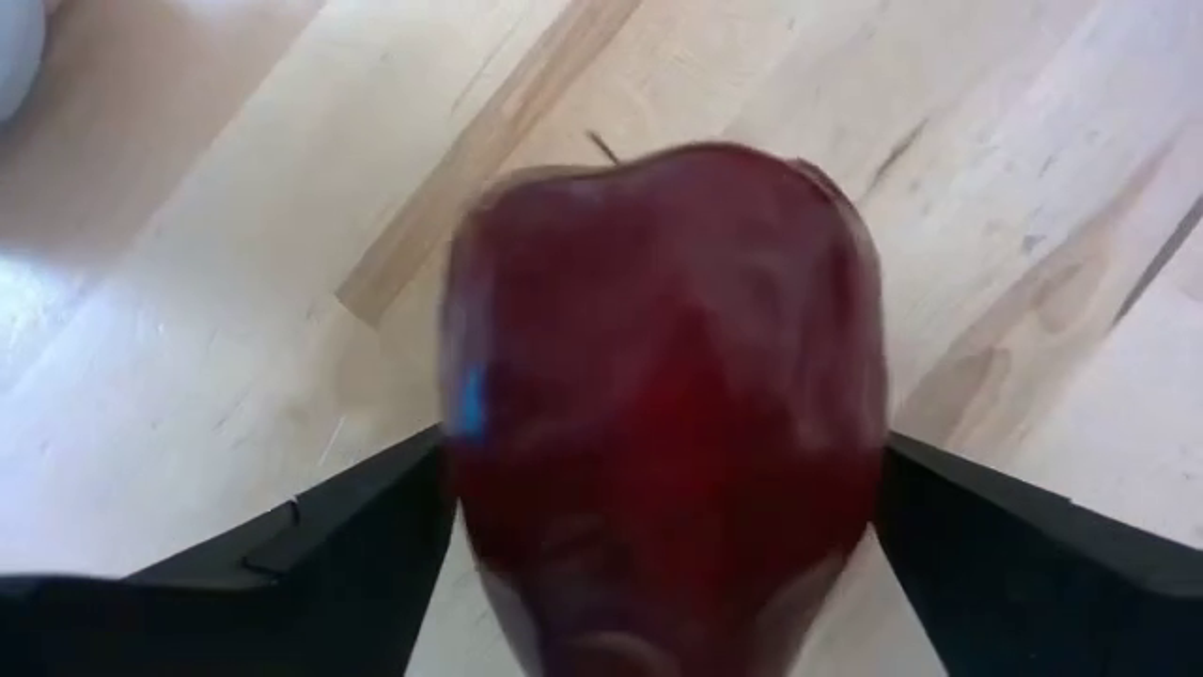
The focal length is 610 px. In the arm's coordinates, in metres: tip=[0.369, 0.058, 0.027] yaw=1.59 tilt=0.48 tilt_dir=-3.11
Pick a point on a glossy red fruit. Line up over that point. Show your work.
Glossy red fruit: at (666, 363)
Spot straight below the gripper: (663, 450)
Gap right in the picture ≈ -0.003 m
Gap up in the picture ≈ 0.012 m
Picture right, in the arm's axes = (cos(yaw), sin(yaw)) = (cos(1.59), sin(1.59)) = (-0.019, 1.000)
Picture up, in the arm's axes = (-sin(yaw), cos(yaw)) = (-1.000, -0.019)
Move = gap right × picture right + gap up × picture up = -0.003 × (-0.019, 1.000) + 0.012 × (-1.000, -0.019) = (-0.012, -0.003) m
Target = tip + move = (0.369, 0.058) + (-0.012, -0.003) = (0.357, 0.055) m
Length of the move = √((-0.012)² + (-0.003)²) = 0.012 m
Lined up already (within 0.02 m)? 0.012 < 0.02, so yes
